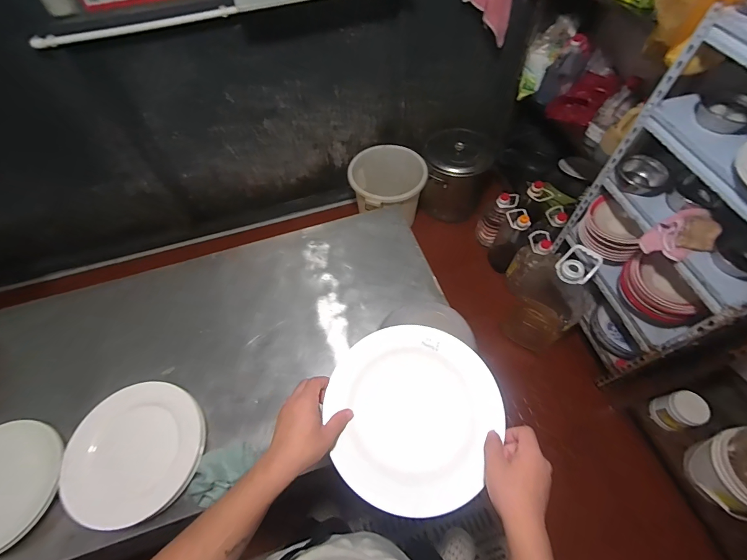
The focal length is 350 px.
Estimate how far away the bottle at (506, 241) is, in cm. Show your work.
Endpoints: (524, 209), (495, 271)
Physical size ≈ 33.6 cm
Size in pixels = √((524 − 495)² + (271 − 209)²) = 68 px
Distance from the camera = focal length × physical size ÷ size in pixels = 350 × 33.6 ÷ 68 = 172.9 cm
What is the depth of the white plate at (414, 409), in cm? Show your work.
Endpoints: (412, 324), (412, 518)
Physical size ≈ 30.7 cm
Size in pixels = 518 − 324 = 194 px
Distance from the camera = focal length × physical size ÷ size in pixels = 350 × 30.7 ÷ 194 = 55.4 cm
